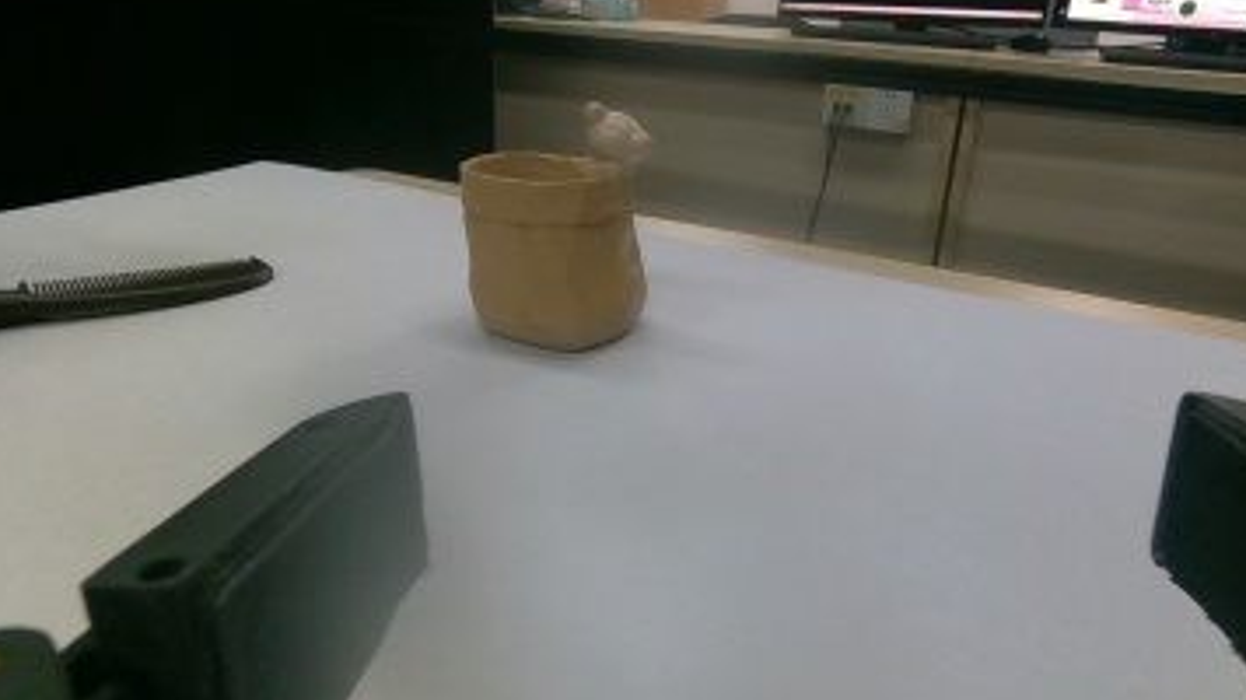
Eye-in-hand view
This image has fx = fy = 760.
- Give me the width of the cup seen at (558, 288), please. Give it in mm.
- Approximately 75mm
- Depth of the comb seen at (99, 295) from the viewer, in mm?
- Approximately 366mm
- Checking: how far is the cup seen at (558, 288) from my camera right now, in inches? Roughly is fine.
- Approximately 13in
